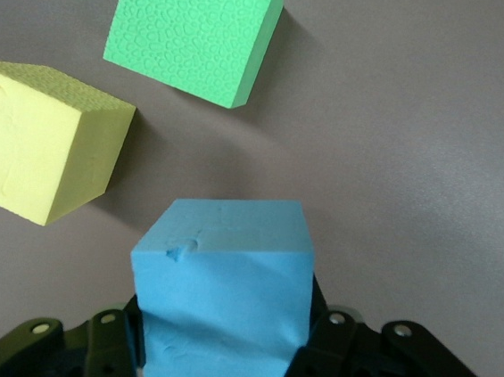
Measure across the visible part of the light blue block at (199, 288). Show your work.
Real size: about 5.9 cm
Edges: (136, 288), (311, 288)
Apparent size = 311 - 136 = 175 px
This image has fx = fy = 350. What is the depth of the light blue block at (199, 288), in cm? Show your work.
Distance = focal length * real size / apparent size = 350 * 5.9 / 175 = 11.8 cm
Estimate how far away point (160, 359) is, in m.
0.120
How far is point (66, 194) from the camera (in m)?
0.176
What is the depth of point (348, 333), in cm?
10.5
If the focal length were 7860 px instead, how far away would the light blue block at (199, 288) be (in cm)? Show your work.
Distance = focal length * real size / apparent size = 7860 * 5.9 / 175 = 265.0 cm
